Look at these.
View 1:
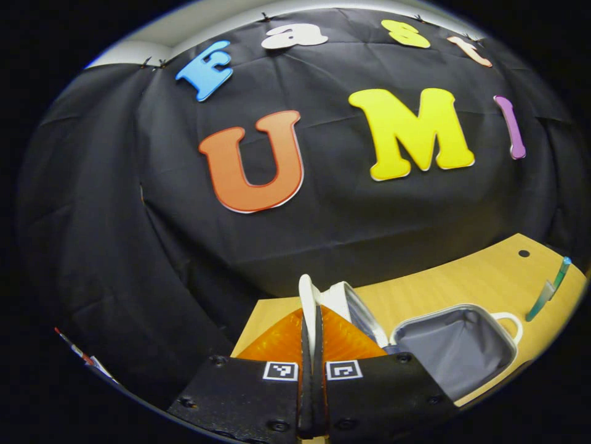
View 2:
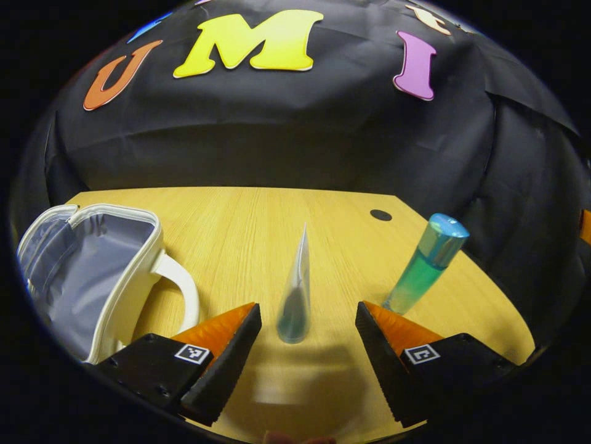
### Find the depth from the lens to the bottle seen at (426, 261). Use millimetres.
122 mm

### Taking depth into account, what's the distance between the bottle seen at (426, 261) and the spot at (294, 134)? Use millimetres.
406 mm

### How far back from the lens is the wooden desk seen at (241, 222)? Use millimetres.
331 mm

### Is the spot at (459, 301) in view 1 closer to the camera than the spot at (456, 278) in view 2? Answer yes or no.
no

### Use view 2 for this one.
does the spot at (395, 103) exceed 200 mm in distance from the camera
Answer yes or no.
yes

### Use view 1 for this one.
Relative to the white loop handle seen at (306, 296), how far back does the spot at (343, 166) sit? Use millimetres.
323 mm

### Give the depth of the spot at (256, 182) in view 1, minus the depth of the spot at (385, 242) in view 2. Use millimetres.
189 mm

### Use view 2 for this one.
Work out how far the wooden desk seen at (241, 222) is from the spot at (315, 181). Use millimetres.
252 mm

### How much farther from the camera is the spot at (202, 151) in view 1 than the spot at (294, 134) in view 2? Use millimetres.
86 mm

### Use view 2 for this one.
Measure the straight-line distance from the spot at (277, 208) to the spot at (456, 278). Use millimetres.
367 mm

